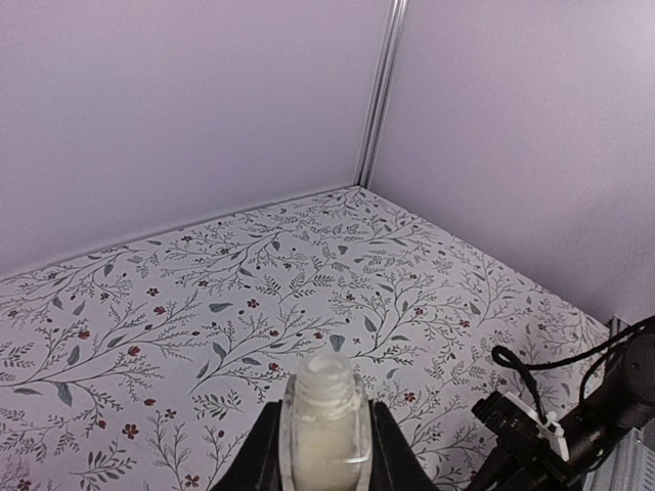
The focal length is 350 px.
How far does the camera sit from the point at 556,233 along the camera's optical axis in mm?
632

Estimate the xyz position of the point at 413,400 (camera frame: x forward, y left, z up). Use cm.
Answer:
(36.2, -10.2, -18.3)

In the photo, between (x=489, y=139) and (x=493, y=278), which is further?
(x=489, y=139)

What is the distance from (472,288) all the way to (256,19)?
61.3 cm

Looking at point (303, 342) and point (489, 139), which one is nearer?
point (303, 342)

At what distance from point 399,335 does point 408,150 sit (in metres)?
0.541

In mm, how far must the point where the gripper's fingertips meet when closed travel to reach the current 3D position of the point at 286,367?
303

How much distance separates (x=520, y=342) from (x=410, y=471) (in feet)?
1.691

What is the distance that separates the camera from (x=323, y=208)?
2.495 feet

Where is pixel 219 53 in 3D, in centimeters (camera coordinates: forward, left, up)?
(51.0, 17.6, 31.4)

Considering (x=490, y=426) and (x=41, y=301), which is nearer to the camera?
(x=490, y=426)

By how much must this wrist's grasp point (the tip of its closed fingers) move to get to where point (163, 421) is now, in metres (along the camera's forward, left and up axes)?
(0.191, 0.158, -0.125)

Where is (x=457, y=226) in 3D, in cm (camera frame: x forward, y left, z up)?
(80.4, -32.3, 3.5)

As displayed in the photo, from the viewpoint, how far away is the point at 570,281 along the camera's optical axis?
2.061 ft

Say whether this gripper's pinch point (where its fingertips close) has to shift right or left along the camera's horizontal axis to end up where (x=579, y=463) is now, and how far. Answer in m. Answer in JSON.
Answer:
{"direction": "right", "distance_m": 0.206}

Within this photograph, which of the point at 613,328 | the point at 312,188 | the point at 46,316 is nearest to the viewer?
the point at 46,316

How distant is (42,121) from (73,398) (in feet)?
1.203

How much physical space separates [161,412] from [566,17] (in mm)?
911

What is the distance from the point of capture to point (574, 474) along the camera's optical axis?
0.169m

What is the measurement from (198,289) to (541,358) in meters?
0.523

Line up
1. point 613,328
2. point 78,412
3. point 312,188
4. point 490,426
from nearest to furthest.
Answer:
point 490,426 < point 78,412 < point 613,328 < point 312,188

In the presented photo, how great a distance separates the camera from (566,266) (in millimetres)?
629

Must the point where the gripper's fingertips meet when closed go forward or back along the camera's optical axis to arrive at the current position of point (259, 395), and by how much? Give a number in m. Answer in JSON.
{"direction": "forward", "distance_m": 0.246}

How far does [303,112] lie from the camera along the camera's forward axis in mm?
706

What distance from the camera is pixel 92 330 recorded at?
35.5cm

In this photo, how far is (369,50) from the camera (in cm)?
75.4

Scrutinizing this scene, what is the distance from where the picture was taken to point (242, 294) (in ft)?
1.557
